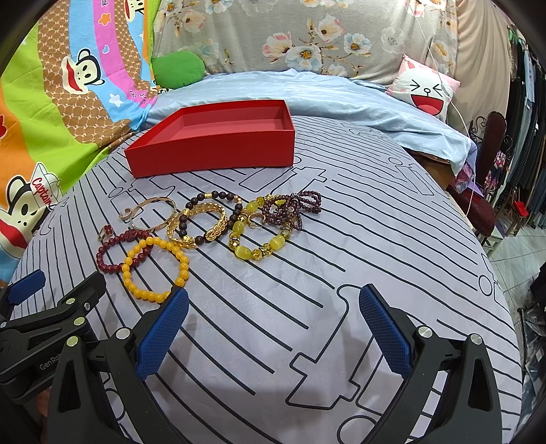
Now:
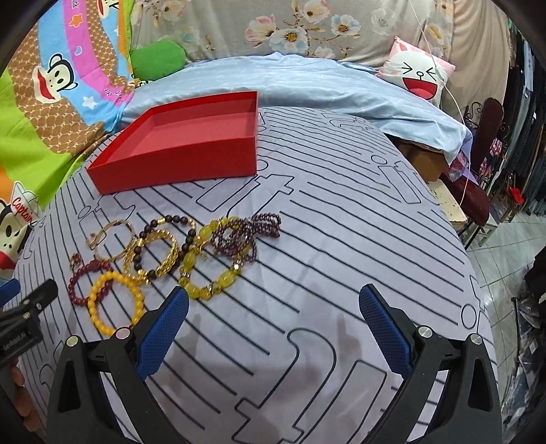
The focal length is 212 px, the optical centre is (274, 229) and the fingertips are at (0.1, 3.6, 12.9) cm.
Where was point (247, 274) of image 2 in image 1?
[295, 240]
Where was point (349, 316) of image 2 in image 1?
[388, 276]
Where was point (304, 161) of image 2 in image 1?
[332, 158]
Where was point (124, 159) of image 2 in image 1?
[165, 142]
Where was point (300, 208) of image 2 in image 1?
[334, 192]
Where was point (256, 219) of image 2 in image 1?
[302, 194]
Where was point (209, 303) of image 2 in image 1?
[259, 264]
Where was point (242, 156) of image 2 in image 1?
[281, 147]
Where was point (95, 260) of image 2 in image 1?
[131, 230]
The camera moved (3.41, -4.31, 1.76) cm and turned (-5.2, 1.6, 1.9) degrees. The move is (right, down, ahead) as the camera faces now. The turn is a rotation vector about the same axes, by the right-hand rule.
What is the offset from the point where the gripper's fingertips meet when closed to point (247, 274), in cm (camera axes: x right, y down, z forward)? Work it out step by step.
In image 1: (295, 240)
Lens distortion: small
Corrected for the turn = (295, 240) rotated by (5.2, -1.6, -1.9) degrees = (289, 220)
Disparity in y = 220 - 274 = -54 px
Pixels from centre = 220 - 229 = -9 px
Depth = (focal length · move down - pixels from centre · move ahead) / disparity = (212 · (-4.31) - (-9) · 1.76) / (-54) = (-913.72 - (-15.84)) / (-54) = -897.88 / (-54) = 16.6 cm
Right of the camera = (x - centre x) · depth / focal length = (247 - 274) · 16.6 / 212 = -2.1 cm
Down from the camera = (y - centre y) · depth / focal length = (274 - 229) · 16.6 / 212 = 3.5 cm
From the fingertips = (right, down, depth) - fingertips = (-2.1, 3.5, 16.6) - (0.1, 3.6, 12.9) = (-2.2, -0.1, 3.7) cm
Between the fingers? no
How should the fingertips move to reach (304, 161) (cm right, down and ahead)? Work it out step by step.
In image 1: (332, 158)
Lens distortion: too large to triangulate
Estimated depth ≈ 26.3 cm
Right of the camera ≈ 3.9 cm
Down from the camera ≈ -8.9 cm
From the fingertips = (right, down, depth) - fingertips = (3.9, -8.9, 26.3) - (0.1, 3.6, 12.9) = (3.8, -12.5, 13.4) cm
Between the fingers? no
